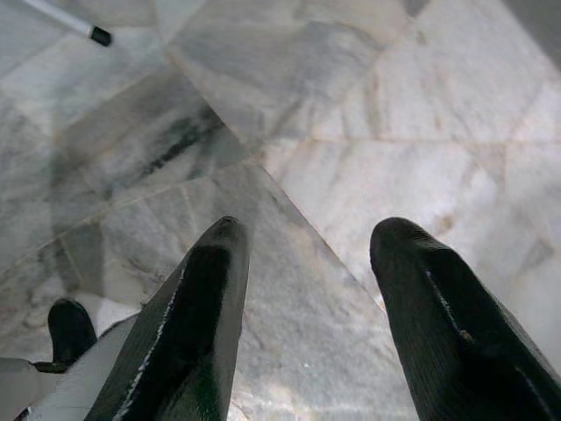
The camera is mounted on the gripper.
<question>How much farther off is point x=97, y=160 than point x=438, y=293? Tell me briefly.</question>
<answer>About 0.571 metres further away.</answer>
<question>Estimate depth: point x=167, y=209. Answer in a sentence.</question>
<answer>That's 0.633 metres.</answer>
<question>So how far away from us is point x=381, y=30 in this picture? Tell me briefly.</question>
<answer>Roughly 0.656 metres from the viewpoint.</answer>
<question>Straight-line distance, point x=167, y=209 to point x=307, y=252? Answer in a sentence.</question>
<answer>My estimate is 0.259 metres.</answer>
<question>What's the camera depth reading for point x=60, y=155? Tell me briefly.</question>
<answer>Looks like 0.640 metres.</answer>
